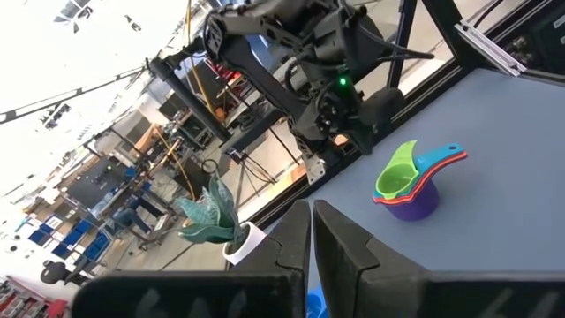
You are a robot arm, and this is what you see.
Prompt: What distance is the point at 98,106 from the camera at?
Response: Approximately 4.33m.

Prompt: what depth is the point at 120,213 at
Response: I'd say 4.11m.

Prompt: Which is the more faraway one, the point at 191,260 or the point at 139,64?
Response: The point at 139,64.

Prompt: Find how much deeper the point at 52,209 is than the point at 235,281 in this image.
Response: The point at 52,209 is 4.39m farther back.

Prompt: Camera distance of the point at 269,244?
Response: 0.07m, roughly.

